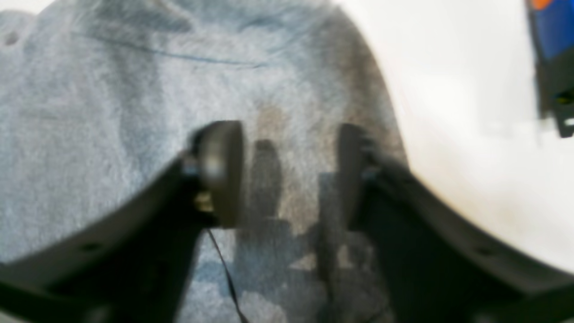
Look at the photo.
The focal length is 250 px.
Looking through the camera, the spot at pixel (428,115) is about 5.3 inches away.
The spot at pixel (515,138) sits 5.0 inches from the camera.
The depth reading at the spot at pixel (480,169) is 5.2 inches.
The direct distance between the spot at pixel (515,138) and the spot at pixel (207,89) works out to 6.5 inches.
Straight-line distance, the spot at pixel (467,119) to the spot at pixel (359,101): 2.3 inches.
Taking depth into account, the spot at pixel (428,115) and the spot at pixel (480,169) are 1.6 inches apart.
